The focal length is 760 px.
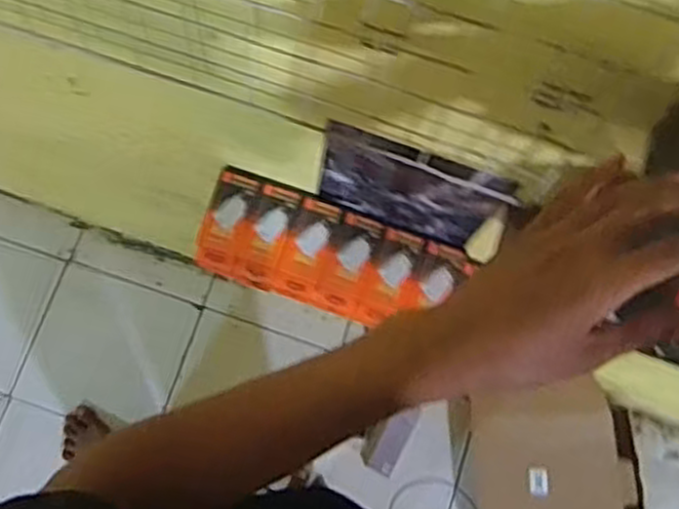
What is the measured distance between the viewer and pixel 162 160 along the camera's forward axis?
4.973 ft

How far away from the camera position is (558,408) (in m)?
1.402

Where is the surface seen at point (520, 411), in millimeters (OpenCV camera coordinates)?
(335, 291, 1430)

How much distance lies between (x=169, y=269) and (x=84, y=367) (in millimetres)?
265

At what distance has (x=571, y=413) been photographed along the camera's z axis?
4.563 feet

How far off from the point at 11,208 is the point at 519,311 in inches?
54.50

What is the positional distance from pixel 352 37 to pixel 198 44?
0.590ft

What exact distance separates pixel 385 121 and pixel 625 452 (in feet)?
3.259

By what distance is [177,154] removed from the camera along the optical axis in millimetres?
1514

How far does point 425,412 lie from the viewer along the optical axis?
4.944 ft

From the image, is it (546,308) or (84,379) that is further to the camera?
(84,379)

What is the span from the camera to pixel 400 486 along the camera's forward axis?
149.0 centimetres

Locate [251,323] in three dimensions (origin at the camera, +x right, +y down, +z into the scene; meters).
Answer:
(-0.183, 0.142, 1.556)

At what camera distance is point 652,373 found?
1.507 meters

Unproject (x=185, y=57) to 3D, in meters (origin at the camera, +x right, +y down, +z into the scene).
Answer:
(-0.146, -0.187, 0.709)

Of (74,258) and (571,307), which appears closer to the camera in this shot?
(571,307)

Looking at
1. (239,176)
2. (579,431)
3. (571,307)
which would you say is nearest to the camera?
(571,307)

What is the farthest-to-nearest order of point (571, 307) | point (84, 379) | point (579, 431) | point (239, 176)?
point (84, 379) → point (579, 431) → point (239, 176) → point (571, 307)

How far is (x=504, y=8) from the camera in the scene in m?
0.518

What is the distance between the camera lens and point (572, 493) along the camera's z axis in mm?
1389

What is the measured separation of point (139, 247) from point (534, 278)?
4.123ft

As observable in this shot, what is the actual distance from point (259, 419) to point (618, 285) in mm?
212
